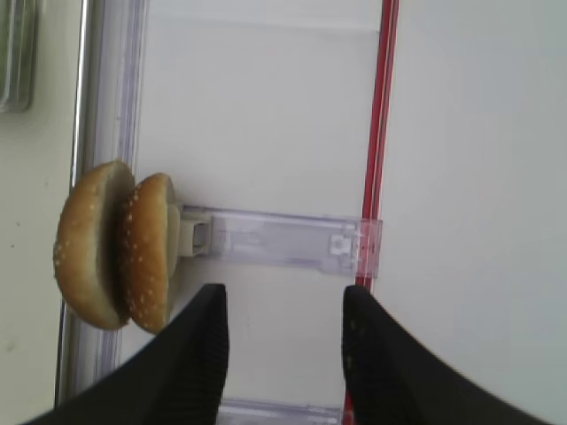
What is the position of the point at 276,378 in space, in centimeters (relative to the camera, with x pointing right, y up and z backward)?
(-0.6, -11.8, -28.7)

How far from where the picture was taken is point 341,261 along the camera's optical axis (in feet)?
0.931

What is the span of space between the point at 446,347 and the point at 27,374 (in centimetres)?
27.8

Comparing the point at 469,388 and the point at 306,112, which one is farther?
the point at 306,112

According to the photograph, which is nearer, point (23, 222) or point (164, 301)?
point (164, 301)

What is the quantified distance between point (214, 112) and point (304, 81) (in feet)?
0.203

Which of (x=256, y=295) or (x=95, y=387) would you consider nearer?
(x=95, y=387)

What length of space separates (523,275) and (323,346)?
13.7 cm

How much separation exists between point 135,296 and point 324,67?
0.179m

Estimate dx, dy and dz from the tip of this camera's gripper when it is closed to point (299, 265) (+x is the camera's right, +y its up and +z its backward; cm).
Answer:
(0.9, -1.8, -16.2)

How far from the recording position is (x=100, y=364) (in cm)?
28.9

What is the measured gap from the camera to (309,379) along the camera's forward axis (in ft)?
0.938

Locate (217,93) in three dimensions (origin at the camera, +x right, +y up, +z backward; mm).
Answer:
(-45, 69, -284)

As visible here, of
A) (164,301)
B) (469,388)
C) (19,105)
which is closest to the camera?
(469,388)

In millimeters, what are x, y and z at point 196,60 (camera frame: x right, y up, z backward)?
(-59, 91, -284)

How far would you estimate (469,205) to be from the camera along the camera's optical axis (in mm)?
281

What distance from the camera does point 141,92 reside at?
285mm

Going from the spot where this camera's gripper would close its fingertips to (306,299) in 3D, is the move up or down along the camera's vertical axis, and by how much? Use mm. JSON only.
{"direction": "down", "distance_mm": 41}

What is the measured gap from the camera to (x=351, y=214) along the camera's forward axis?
0.283m

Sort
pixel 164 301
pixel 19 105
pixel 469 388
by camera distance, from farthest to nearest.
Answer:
pixel 19 105 → pixel 164 301 → pixel 469 388

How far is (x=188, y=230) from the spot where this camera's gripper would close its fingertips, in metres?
0.134

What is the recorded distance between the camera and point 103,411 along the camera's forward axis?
64 millimetres

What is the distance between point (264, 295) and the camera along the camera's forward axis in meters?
0.286

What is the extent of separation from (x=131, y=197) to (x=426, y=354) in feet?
0.580

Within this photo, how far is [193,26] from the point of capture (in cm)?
28.4

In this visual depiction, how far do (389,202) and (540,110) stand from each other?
11.2 centimetres

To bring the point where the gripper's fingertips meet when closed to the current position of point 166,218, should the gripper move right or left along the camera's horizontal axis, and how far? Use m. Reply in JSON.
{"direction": "left", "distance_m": 0.058}
